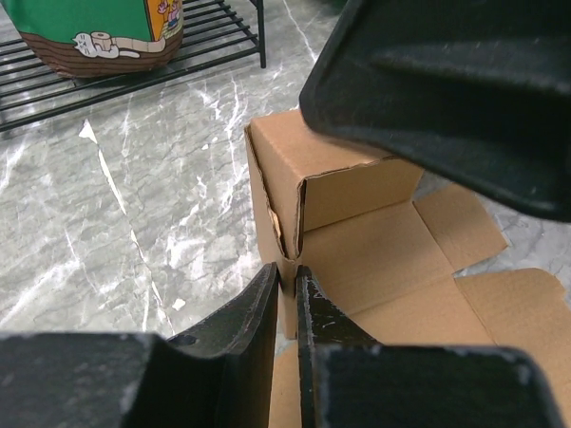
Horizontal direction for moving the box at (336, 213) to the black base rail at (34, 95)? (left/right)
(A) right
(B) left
B

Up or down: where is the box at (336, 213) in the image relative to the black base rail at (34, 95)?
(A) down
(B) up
A

